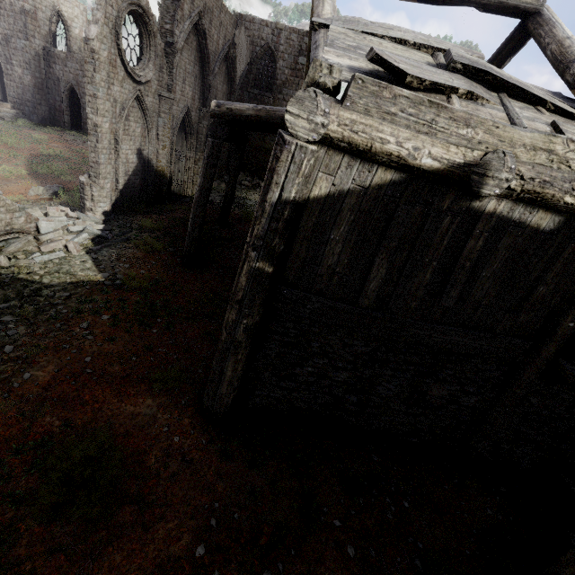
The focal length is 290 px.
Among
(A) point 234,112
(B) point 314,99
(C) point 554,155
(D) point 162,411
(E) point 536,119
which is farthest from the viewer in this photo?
(A) point 234,112

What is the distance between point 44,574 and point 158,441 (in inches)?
68.1

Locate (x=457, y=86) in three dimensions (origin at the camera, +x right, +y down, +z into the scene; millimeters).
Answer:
(2258, -2663, 3812)

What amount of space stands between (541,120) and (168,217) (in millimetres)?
12301

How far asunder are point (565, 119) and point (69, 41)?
39070mm

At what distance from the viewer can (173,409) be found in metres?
5.18

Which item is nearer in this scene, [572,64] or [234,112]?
[572,64]

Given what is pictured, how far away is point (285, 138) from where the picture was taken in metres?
3.54

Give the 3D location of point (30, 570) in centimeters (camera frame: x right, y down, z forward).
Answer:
(-283, 311, 316)

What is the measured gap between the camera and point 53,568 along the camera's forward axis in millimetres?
3254

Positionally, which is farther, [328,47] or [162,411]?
[162,411]

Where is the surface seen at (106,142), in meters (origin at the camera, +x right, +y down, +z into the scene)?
(-6.48, -5.19, 10.29)

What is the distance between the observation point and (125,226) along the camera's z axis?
35.3 feet

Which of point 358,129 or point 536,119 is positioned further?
point 536,119

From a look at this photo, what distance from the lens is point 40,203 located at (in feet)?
39.7

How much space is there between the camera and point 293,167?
11.7ft

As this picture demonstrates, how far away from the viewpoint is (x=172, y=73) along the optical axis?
12.5 meters

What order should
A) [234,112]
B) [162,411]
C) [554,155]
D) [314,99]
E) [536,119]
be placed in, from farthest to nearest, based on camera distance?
[234,112] → [162,411] → [536,119] → [554,155] → [314,99]

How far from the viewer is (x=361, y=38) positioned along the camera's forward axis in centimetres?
446

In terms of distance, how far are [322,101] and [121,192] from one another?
1135cm

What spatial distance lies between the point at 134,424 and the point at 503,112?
7.30 meters

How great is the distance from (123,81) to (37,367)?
1023 cm

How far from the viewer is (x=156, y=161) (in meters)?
13.5
